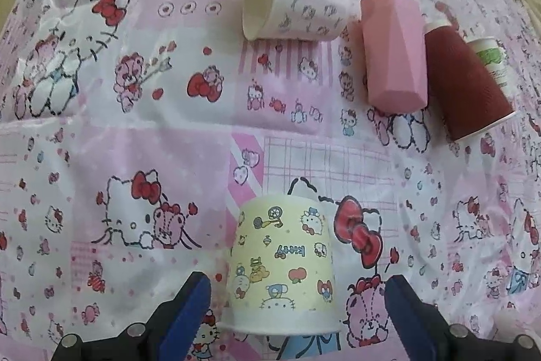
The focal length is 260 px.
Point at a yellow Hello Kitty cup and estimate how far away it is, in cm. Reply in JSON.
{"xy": [282, 290], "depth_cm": 11.5}
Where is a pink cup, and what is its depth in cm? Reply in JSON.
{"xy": [392, 24], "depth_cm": 17.6}
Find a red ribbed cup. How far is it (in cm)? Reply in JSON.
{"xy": [470, 97], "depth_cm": 19.9}
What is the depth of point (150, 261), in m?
0.15
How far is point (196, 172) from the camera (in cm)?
16.9
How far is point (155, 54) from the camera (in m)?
0.16
